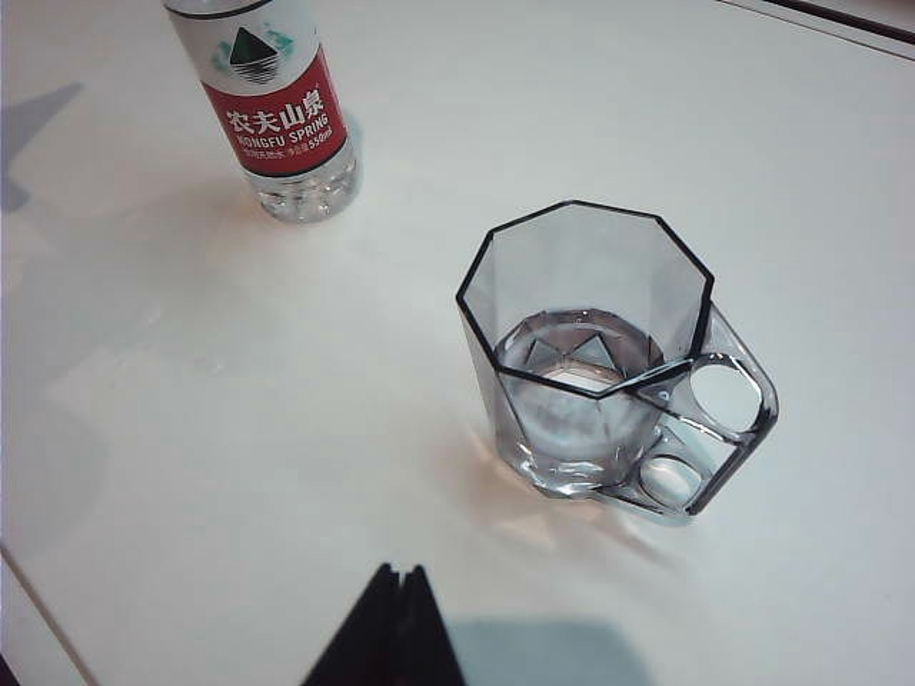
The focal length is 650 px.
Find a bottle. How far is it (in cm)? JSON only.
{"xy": [255, 53], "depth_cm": 28.4}
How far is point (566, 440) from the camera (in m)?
0.228
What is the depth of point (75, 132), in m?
0.431
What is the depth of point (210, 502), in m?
0.282
